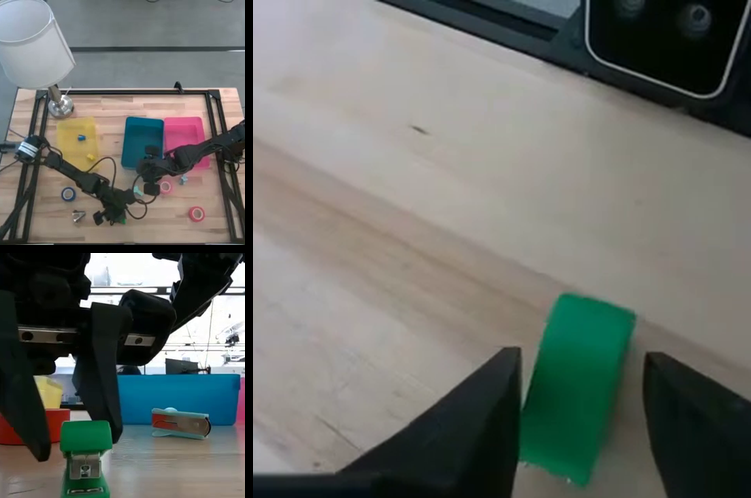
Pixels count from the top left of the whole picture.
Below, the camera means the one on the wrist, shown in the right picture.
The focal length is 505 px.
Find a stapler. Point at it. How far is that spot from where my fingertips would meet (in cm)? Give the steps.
Where the fingertips would meet: at (585, 372), depth ≈ 11.0 cm
Stapler: at (578, 387), depth ≈ 10.9 cm
Forward = object depth − fingertip depth = 10.9 − 11.0 = -0.1 cm
Right of the fingertips ≈ -0.1 cm
Down from the fingertips ≈ 0.3 cm
Straight-line distance = √(forward² + right² + down²) = √((-0.1)² + (-0.1)² + 0.3²) = 0.3 cm
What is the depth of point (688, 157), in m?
0.148
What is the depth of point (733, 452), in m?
0.066
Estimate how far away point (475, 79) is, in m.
0.170
